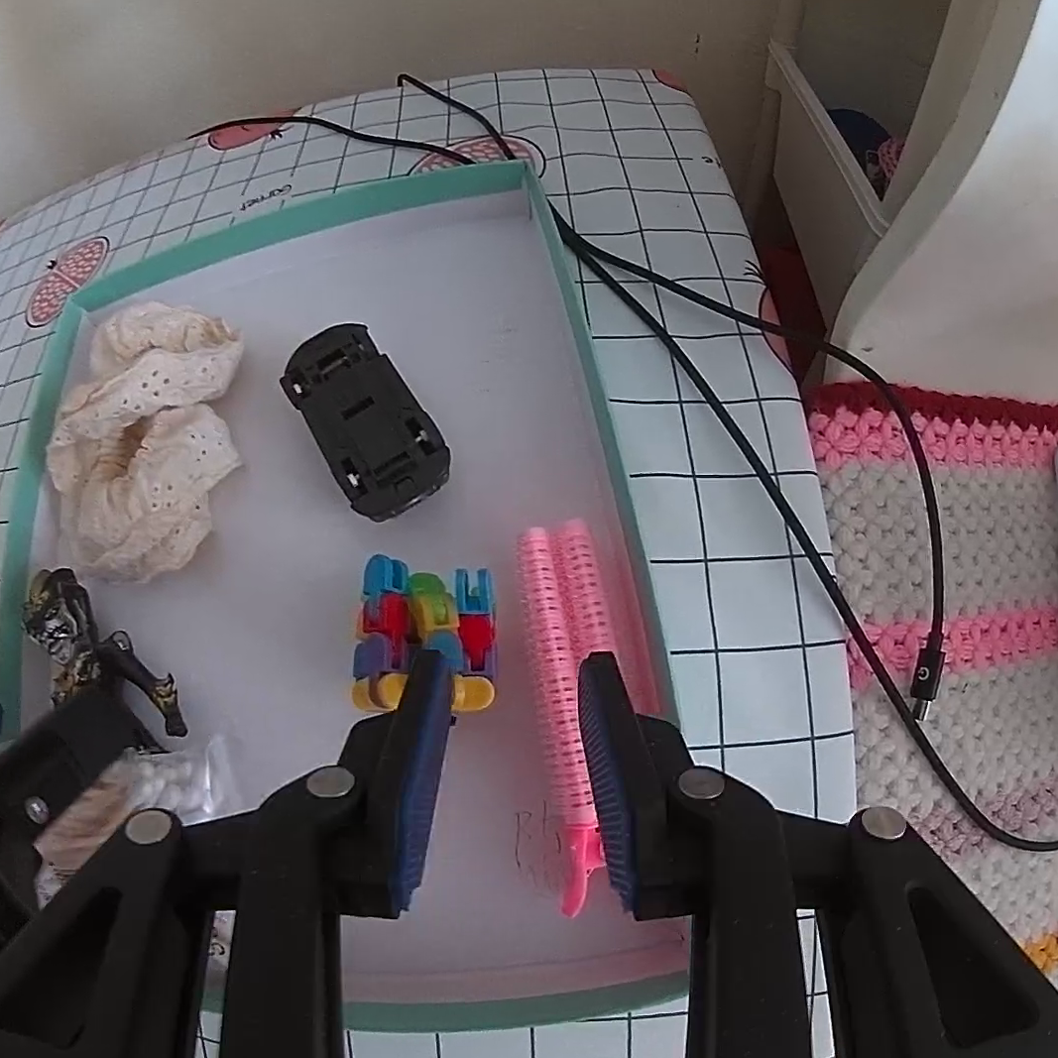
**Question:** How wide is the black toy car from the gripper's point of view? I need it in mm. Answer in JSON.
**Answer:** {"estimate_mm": 33}

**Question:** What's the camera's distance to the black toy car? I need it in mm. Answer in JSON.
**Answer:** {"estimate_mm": 178}

